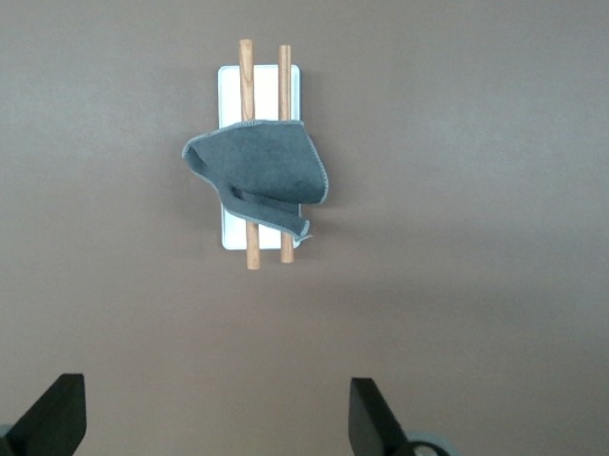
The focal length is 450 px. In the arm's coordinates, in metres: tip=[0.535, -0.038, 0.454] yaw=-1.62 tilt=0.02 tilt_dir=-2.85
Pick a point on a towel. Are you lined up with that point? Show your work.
Towel: pixel (262, 165)
Going straight down, the gripper lands at: (237, 242)
Gap right in the picture ≈ 0.030 m
Gap up in the picture ≈ 0.099 m
Picture right, in the arm's axes = (cos(yaw), sin(yaw)) = (cos(-1.62), sin(-1.62)) = (-0.049, -0.999)
Picture up, in the arm's axes = (-sin(yaw), cos(yaw)) = (0.999, -0.049)
Move = gap right × picture right + gap up × picture up = 0.030 × (-0.049, -0.999) + 0.099 × (0.999, -0.049) = (0.097, -0.035) m
New position = tip + move = (0.535, -0.038) + (0.097, -0.035) = (0.632, -0.073) m
Length of the move = √(0.097² + (-0.035)²) = 0.103 m
Lined up (within 0.02 m)? 0.103 ≥ 0.02, so no
